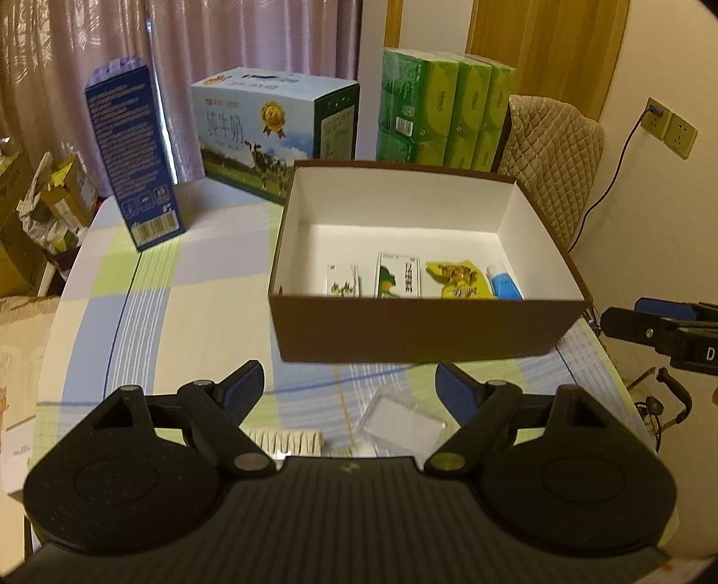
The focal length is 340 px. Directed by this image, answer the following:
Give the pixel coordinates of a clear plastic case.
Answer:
(401, 422)

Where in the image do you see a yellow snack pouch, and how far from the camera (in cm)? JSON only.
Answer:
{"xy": [457, 280], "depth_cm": 44.0}

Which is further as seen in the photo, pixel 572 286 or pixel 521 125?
pixel 521 125

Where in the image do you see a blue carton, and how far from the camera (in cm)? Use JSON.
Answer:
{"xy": [130, 157], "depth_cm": 35.3}

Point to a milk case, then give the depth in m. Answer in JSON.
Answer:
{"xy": [278, 130], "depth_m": 0.443}

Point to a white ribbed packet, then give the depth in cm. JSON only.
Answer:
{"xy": [287, 442], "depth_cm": 26.6}

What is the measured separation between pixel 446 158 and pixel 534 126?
31.1 centimetres

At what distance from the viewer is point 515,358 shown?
0.381 meters

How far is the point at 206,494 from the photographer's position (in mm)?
48

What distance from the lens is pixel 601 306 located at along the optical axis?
32.45 inches

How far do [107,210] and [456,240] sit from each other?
65.7cm

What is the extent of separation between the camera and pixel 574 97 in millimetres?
623

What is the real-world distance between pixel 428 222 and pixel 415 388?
0.278 m

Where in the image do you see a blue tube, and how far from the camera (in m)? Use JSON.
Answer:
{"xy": [504, 282], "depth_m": 0.434}

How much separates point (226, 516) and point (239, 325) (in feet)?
1.208

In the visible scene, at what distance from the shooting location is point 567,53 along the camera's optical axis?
52.5 centimetres

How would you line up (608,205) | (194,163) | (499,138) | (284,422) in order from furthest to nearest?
1. (194,163)
2. (608,205)
3. (499,138)
4. (284,422)

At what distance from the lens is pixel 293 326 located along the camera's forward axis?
1.012ft

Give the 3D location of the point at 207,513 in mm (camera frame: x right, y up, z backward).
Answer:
(-25, -39, -43)

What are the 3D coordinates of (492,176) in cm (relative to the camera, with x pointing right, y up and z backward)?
(21.2, 16.4, -45.6)

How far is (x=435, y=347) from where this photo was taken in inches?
13.57

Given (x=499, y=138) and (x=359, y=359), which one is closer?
(x=359, y=359)

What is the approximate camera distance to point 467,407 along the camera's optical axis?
0.348 feet
